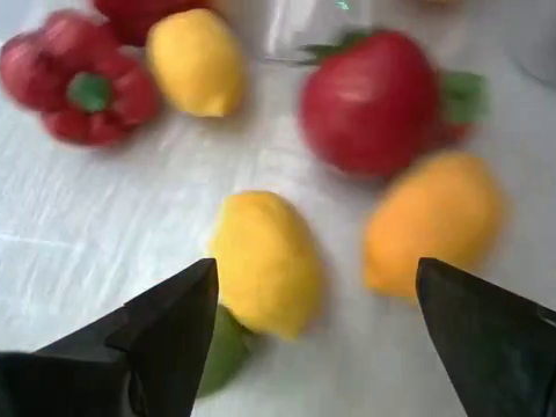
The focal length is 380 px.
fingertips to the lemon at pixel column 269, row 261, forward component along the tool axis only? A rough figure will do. around 0.04 meters
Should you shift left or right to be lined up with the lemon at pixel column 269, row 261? left
